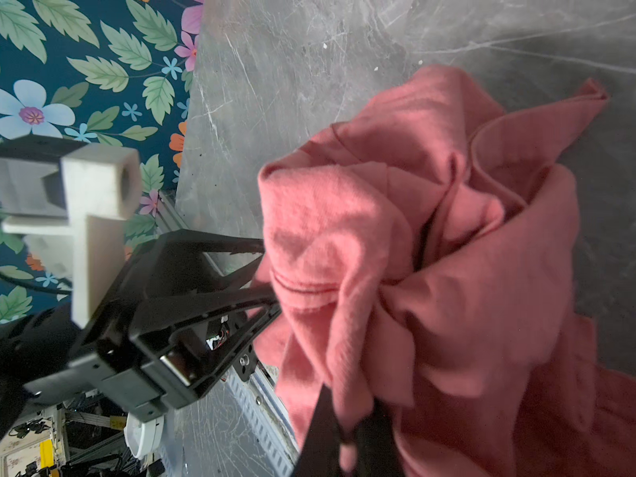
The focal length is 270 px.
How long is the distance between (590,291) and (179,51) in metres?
0.650

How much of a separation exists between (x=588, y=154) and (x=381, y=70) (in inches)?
5.99

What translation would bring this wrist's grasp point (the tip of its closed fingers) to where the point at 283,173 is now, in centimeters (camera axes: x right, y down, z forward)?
(-1.9, -6.8, -0.6)

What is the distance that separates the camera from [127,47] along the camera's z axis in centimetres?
46.7

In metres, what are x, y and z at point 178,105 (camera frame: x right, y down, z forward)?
(-0.272, -0.247, 0.549)

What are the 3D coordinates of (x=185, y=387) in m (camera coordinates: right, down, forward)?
(-0.079, 0.085, 0.173)

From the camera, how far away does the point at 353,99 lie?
23.4 centimetres

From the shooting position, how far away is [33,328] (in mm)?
190

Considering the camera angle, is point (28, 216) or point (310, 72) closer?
point (28, 216)

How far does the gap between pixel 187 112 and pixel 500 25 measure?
0.571m

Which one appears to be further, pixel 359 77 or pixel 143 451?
pixel 143 451

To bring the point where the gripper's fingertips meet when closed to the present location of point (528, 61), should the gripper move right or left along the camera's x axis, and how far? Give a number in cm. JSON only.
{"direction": "right", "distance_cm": 11.5}

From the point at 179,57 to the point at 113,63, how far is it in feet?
0.331

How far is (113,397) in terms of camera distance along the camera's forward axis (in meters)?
0.168

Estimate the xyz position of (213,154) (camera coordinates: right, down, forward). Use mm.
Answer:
(-160, -125, 431)

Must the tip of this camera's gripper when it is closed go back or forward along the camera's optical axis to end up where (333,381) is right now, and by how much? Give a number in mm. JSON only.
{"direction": "back", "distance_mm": 22}

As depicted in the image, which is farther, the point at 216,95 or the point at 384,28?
the point at 216,95

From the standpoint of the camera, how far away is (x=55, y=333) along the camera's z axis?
0.184 meters

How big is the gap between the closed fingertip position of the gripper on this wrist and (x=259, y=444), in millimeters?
371

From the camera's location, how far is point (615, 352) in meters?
0.125

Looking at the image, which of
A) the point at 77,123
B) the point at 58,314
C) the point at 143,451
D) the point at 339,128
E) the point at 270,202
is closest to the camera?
the point at 270,202

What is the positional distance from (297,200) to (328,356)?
0.045 m

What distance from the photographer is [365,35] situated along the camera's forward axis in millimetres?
220

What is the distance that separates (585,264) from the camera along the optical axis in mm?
131

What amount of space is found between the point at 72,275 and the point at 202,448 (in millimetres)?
506

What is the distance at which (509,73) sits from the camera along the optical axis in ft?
0.492

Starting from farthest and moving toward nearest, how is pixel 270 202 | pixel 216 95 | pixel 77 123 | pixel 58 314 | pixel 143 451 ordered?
pixel 143 451 > pixel 77 123 > pixel 216 95 > pixel 58 314 > pixel 270 202
